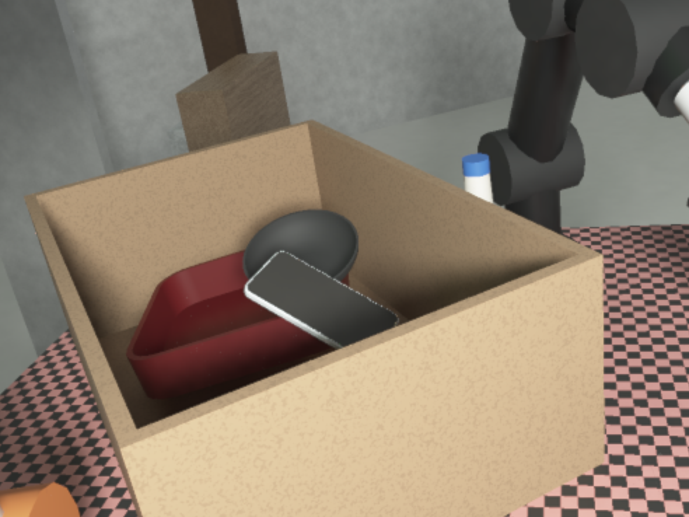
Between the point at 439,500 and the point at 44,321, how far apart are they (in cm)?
185.1

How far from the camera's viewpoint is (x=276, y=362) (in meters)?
0.872

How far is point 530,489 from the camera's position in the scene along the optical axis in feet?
2.304

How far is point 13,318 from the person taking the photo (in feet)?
8.575

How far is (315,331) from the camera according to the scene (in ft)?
2.607

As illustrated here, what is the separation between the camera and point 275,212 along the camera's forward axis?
45.49 inches

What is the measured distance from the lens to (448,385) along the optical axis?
2.021ft

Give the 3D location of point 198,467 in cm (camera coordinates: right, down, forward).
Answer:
(-9.8, 14.0, 53.9)

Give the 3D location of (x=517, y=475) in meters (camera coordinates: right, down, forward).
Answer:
(0.152, 0.191, 0.688)

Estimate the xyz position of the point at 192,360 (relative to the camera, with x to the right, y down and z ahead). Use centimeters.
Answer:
(-16.4, 11.1, 86.8)

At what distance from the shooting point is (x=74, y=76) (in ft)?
6.185

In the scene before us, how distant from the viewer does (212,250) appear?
113.2 centimetres

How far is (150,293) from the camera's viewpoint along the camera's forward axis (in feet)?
3.654

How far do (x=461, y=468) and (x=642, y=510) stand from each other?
0.170 m
